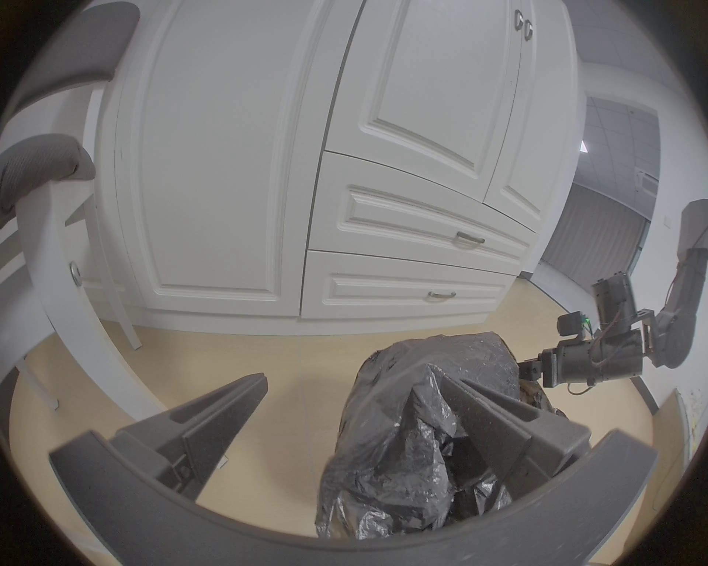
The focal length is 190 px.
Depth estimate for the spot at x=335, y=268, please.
404 mm
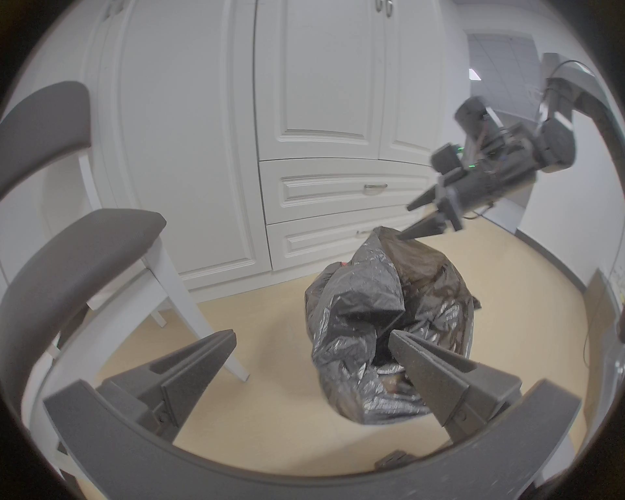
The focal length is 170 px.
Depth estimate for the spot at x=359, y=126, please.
428 mm
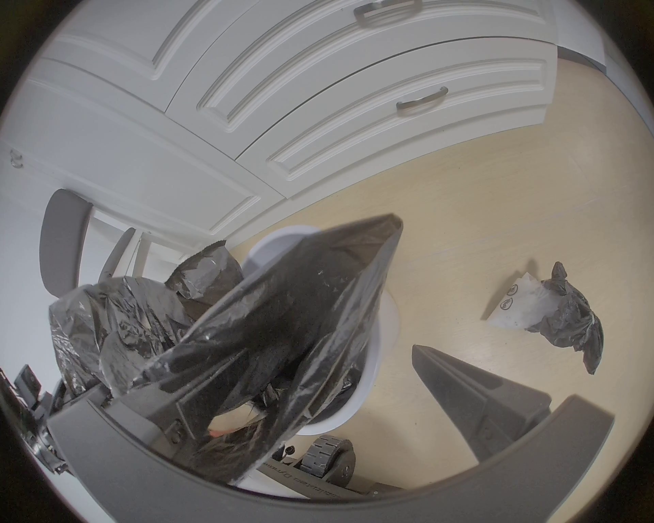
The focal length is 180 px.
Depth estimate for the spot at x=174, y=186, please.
353 mm
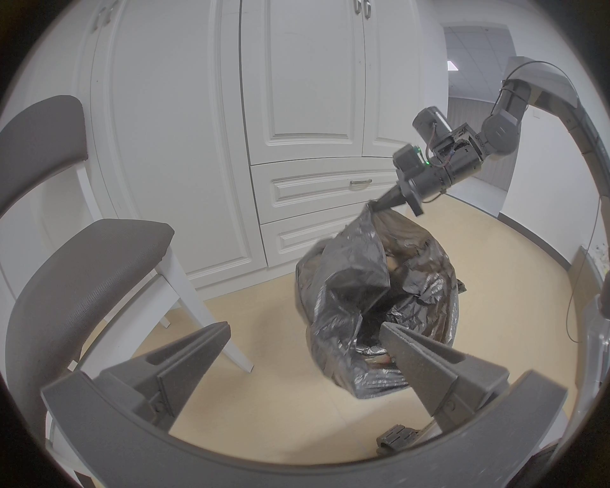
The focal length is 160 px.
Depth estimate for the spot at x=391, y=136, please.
543 mm
